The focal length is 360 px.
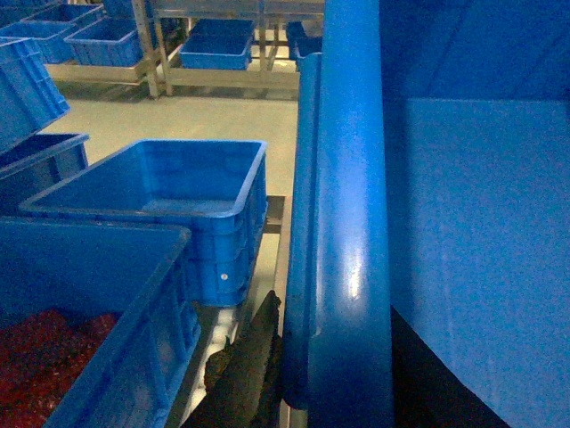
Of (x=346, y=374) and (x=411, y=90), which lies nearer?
(x=346, y=374)

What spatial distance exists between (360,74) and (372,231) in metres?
0.045

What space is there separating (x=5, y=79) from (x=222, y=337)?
65.8cm

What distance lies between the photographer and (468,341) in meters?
0.218

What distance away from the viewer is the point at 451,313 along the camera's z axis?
0.226m

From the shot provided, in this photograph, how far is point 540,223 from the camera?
0.253 metres

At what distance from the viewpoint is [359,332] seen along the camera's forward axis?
71 mm

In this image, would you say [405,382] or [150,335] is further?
[150,335]

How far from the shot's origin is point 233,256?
0.534m

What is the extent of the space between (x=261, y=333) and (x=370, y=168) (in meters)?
0.044

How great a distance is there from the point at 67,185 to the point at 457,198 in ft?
2.035

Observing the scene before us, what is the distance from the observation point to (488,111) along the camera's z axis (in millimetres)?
293

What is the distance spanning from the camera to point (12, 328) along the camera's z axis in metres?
0.482

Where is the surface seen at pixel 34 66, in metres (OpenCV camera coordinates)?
(-0.554, -0.332, 0.763)

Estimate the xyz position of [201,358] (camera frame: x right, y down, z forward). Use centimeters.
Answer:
(-12.9, 19.0, 50.0)

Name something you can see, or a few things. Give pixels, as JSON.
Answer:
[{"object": "blue crate", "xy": [168, 215]}]

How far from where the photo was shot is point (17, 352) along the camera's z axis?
17.27 inches

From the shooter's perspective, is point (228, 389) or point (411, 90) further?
point (411, 90)
